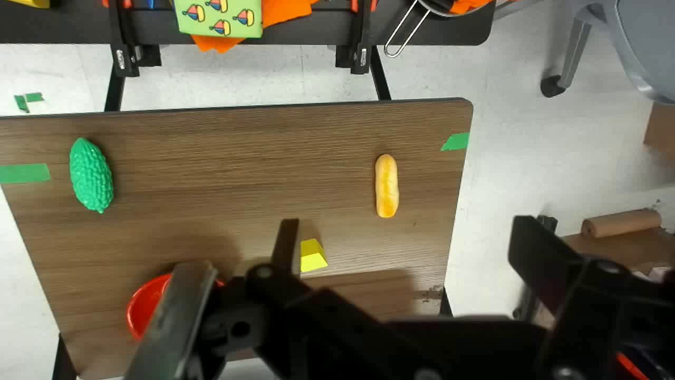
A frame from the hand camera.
range to the block at x=314, y=255 ... 58 cm.
pixel x=0, y=196 depth value ... 118 cm.
distance camera to pixel x=56, y=55 ... 104 cm.
shallower of pixel x=537, y=61 and pixel x=330, y=210 ... Pixel x=330, y=210.
